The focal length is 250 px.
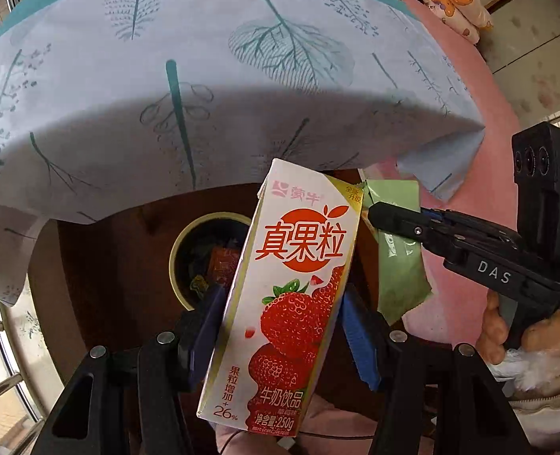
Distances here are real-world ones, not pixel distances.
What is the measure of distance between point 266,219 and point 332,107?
9.8 centimetres

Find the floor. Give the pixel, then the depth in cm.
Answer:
(110, 275), 60.4 cm

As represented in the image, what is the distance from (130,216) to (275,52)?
0.703 m

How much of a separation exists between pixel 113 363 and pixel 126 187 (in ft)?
0.498

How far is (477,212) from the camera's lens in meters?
0.375

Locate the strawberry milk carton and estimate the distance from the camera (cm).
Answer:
(289, 298), 10.1 cm

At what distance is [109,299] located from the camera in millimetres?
591

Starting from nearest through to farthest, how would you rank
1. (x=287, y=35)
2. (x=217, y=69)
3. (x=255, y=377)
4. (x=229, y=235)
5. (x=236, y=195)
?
(x=255, y=377), (x=217, y=69), (x=287, y=35), (x=229, y=235), (x=236, y=195)

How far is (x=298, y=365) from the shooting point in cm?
9.3

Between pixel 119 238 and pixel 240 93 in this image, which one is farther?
pixel 119 238

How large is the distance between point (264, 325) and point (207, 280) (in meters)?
0.551

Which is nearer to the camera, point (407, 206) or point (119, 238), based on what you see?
point (407, 206)

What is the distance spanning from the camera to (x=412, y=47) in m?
0.203

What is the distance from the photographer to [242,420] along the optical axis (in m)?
0.080

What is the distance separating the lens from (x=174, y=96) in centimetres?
10.4

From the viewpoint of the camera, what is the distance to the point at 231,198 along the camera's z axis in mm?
766

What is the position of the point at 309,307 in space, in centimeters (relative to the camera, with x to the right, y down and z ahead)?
(1.3, 3.5, 10.1)

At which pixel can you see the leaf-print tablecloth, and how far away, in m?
[191,96], 0.107 m

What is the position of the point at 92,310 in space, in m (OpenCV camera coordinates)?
(-0.582, 0.256, 0.561)

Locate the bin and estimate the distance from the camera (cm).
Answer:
(205, 259), 61.5 cm

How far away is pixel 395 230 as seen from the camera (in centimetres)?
14.8
